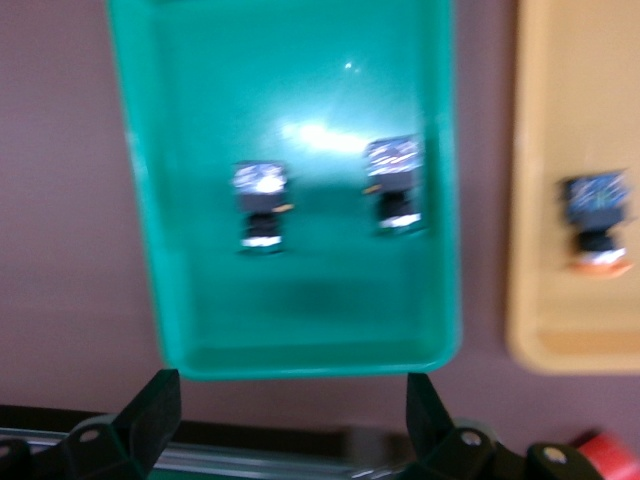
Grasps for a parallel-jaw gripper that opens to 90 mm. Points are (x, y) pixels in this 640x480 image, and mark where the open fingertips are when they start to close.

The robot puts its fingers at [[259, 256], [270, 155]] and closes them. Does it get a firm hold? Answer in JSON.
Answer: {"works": true}

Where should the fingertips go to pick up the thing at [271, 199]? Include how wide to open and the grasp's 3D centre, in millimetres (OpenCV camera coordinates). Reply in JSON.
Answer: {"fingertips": [[233, 210], [302, 204]], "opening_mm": 59, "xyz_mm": [-46, -29, 323]}

